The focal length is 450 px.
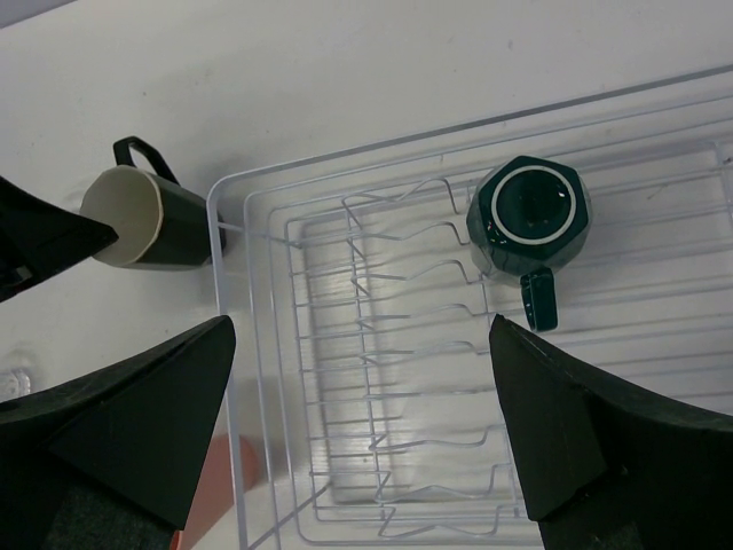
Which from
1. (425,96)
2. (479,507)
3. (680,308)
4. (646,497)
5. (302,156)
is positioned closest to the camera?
(646,497)

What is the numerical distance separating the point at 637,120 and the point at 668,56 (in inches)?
2.32

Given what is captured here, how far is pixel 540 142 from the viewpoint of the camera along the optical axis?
39.3cm

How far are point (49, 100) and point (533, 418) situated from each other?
26.13 inches

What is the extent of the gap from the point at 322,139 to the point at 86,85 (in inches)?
12.48

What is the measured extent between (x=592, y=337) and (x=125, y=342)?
0.468 metres

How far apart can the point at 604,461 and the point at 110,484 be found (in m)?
0.088

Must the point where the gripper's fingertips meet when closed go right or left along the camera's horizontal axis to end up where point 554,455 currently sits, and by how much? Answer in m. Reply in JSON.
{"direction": "right", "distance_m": 0.043}

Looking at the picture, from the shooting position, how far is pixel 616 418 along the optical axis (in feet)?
0.232

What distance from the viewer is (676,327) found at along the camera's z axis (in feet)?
1.165

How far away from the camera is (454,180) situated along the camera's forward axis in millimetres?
410

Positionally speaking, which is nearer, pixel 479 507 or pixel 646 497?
pixel 646 497

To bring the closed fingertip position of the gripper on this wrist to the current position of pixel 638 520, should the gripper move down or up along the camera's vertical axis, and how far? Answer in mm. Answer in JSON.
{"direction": "down", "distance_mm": 19}

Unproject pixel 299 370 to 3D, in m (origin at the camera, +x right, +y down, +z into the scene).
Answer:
(-0.072, 0.093, 0.429)

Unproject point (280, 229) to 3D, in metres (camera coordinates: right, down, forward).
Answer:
(-0.096, -0.043, 0.452)

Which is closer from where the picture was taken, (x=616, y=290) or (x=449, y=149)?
(x=616, y=290)

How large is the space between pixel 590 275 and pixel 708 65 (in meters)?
0.195

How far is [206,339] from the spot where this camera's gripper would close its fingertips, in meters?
0.048

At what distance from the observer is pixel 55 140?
537mm

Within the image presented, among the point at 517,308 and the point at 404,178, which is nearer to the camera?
the point at 517,308

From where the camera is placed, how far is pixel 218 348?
137mm

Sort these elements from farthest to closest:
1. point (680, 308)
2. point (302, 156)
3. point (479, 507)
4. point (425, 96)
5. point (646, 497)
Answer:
point (302, 156) > point (425, 96) > point (479, 507) > point (680, 308) > point (646, 497)

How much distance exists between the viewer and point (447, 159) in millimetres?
413

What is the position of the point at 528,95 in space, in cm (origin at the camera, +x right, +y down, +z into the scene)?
(13.6, -15.8, 39.9)

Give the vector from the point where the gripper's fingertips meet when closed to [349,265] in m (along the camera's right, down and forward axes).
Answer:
(-0.019, -0.025, 0.276)

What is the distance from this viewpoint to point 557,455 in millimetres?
93

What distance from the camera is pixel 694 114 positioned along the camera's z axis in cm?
36.3
